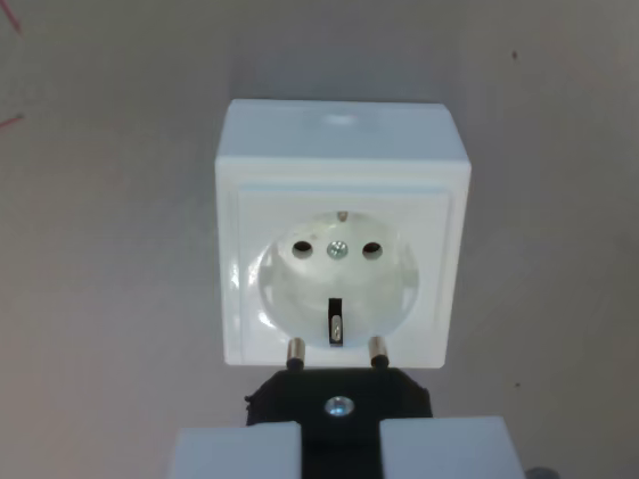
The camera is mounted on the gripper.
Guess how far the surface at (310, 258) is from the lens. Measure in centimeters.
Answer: 18.6
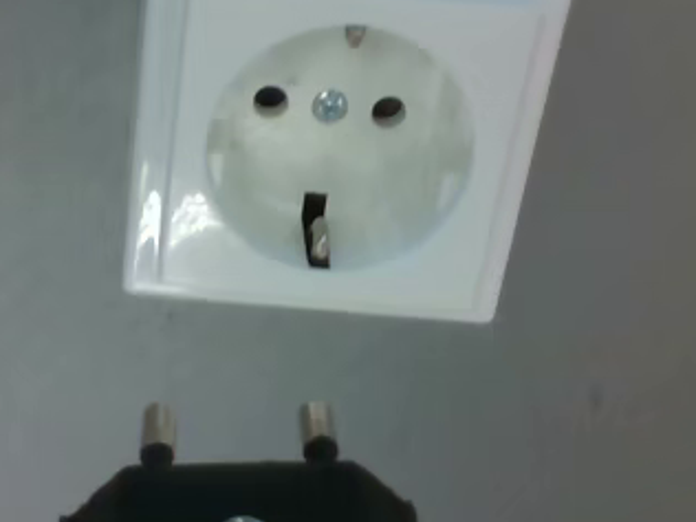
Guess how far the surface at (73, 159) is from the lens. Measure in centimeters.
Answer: 24.8
